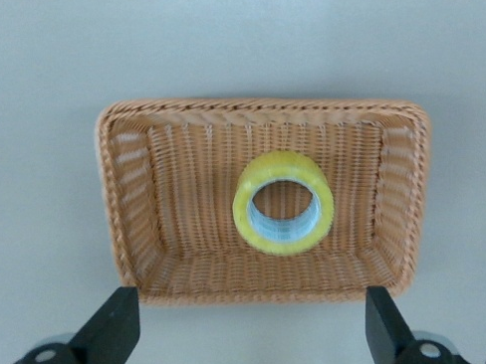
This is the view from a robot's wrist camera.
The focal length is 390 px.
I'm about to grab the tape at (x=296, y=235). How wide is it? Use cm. approx. 11cm
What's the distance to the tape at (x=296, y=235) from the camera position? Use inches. approx. 18in
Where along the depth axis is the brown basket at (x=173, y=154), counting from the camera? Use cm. approx. 45cm
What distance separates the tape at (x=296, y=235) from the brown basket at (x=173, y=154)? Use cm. approx. 17cm
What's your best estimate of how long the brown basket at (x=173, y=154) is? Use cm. approx. 34cm
